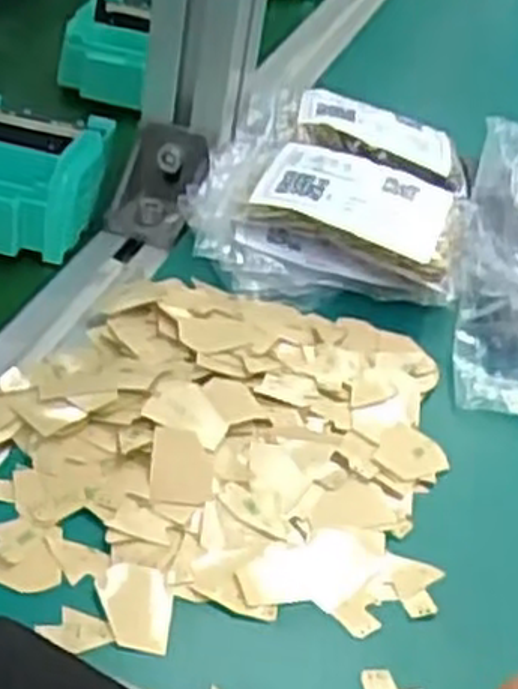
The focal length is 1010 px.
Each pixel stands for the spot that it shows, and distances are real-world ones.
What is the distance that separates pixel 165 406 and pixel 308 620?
0.093 m

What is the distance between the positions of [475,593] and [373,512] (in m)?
0.042

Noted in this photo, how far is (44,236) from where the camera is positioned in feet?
1.442

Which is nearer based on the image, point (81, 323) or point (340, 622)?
point (340, 622)

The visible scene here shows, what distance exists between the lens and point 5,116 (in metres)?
0.481

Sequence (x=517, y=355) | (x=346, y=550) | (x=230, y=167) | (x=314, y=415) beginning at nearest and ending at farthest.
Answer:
(x=346, y=550), (x=314, y=415), (x=517, y=355), (x=230, y=167)

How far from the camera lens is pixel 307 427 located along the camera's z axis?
1.211ft

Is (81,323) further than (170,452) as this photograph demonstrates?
Yes

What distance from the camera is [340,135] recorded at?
514 mm

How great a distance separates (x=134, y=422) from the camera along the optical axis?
0.350m

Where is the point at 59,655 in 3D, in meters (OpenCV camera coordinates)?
(-0.054, 0.085, 0.266)

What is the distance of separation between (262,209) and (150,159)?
0.068 metres

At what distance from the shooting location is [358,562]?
329mm

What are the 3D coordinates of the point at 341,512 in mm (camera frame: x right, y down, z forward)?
(28, 57, 345)

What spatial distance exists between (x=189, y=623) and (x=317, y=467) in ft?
0.273

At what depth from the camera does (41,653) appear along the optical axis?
0.265 metres

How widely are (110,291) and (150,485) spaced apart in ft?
0.377

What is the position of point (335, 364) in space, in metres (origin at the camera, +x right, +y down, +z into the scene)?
(0.029, 0.008, 0.405)

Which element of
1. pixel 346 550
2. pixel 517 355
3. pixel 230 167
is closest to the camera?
pixel 346 550

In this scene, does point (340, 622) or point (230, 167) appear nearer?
point (340, 622)

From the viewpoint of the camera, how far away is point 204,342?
39.1cm

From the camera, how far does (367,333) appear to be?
43.1cm

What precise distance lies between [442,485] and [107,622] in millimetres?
138
